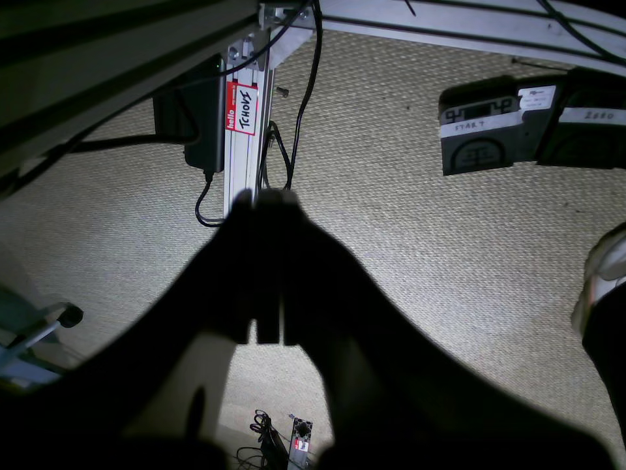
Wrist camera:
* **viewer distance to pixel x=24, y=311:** 1178 millimeters.
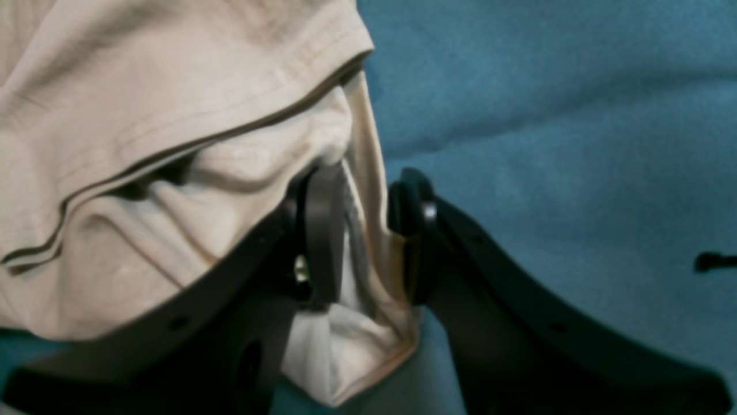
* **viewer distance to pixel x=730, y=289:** 94 millimeters.
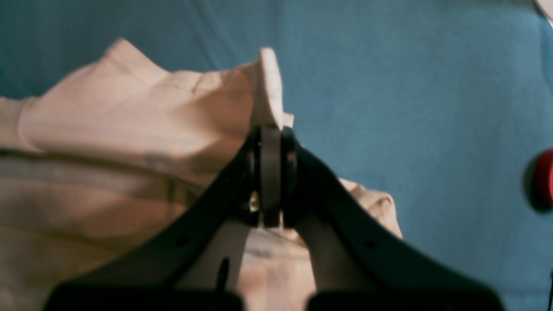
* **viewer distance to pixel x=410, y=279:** 46 millimeters.
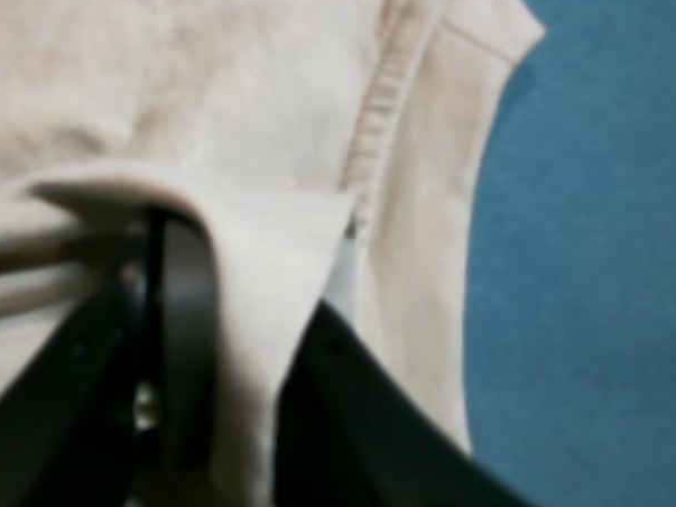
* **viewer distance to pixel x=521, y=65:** 146 millimeters.
